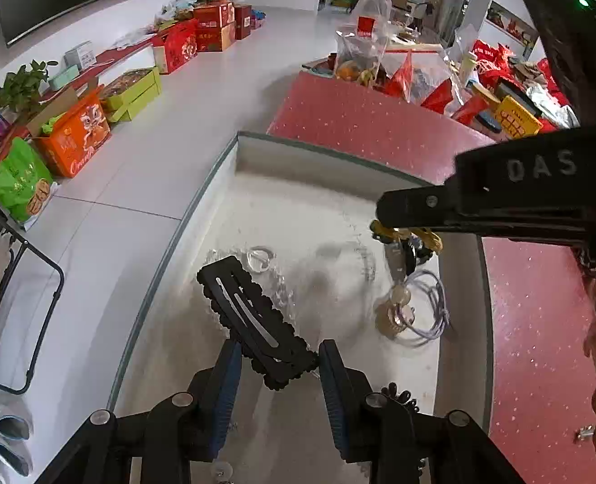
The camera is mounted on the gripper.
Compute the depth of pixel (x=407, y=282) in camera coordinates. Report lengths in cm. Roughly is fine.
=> 19 cm
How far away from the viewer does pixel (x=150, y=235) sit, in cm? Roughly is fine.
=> 82 cm
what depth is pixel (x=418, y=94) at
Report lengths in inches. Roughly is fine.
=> 26 in
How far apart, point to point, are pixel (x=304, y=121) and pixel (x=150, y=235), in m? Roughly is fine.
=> 0.73 m
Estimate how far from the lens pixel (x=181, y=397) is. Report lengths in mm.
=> 68 mm
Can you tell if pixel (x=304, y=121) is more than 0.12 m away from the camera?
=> yes
